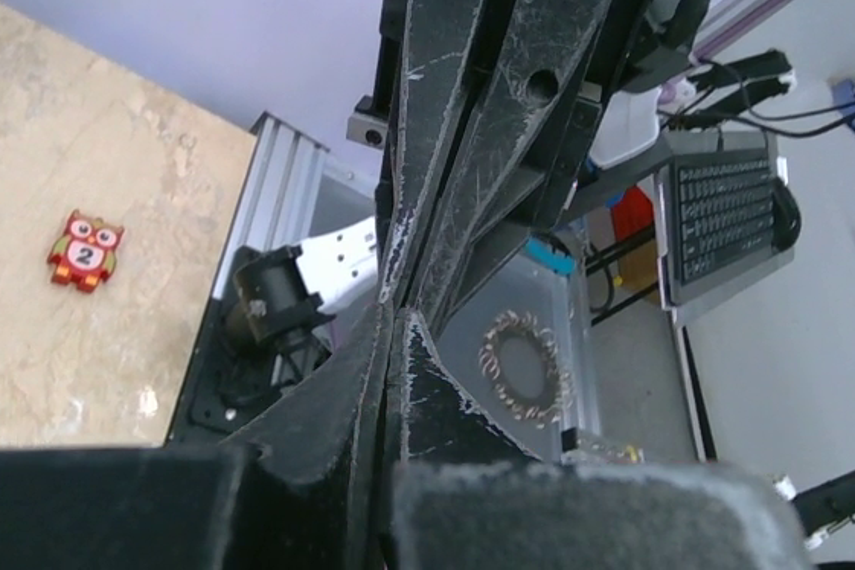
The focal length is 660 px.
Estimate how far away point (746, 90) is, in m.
1.31
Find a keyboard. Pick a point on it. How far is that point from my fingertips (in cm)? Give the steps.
Where the fingertips would meet: pixel (393, 317), depth ~ 14.8 cm
Keyboard: pixel (721, 182), depth ~ 72.5 cm
Ahead = object depth - fingertip depth = 72.5 - 14.8 = 57.7 cm
Right of the fingertips ~ 33.2 cm
Down from the fingertips ~ -5.5 cm
Total distance = sqrt(ahead**2 + right**2 + down**2) = sqrt(57.7**2 + 33.2**2 + (-5.5)**2) = 66.8 cm
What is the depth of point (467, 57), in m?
0.16
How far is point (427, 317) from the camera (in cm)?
15.5
